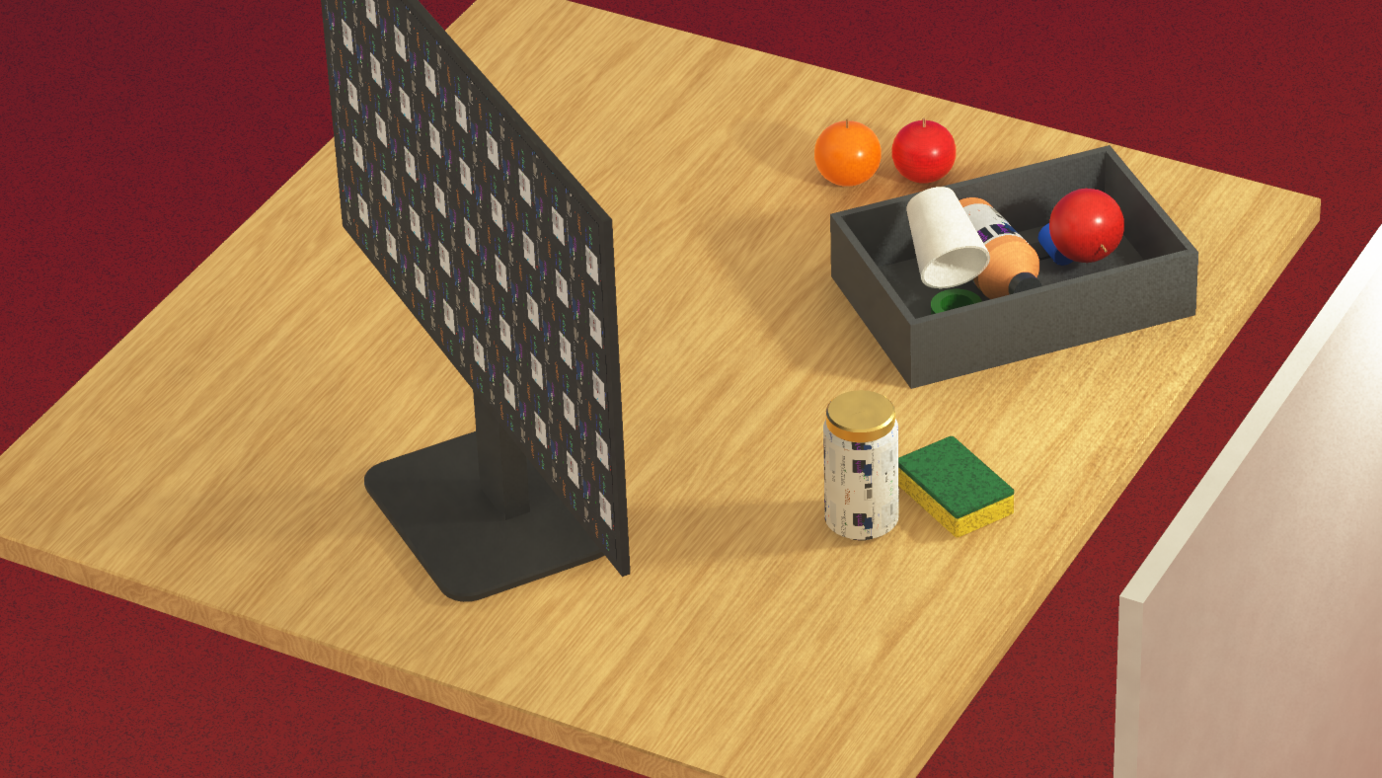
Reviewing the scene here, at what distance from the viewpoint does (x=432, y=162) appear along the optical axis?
396.6cm

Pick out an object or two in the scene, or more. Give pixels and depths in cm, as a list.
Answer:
- cup [945, 239]: 428.1 cm
- monitor [485, 302]: 395.1 cm

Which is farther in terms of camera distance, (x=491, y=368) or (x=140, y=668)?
(x=140, y=668)

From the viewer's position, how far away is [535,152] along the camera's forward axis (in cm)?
371.5

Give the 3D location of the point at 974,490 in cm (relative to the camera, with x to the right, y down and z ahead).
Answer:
(25.9, 9.2, 410.4)

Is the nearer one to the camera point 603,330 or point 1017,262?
point 603,330

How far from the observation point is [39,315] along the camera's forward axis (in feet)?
18.557

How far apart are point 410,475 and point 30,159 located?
1902mm

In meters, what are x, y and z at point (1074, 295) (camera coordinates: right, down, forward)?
(0.366, -0.089, 4.285)

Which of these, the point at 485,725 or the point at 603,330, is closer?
the point at 603,330

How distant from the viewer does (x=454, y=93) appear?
12.648 feet

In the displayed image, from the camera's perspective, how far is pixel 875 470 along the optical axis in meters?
4.043

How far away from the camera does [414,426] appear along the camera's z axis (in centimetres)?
425.5

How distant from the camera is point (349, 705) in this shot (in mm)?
5041

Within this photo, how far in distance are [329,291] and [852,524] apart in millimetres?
653

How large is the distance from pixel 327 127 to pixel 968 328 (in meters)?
1.894

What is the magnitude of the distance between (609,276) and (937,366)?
69.2 centimetres

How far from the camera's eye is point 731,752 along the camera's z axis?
12.701ft
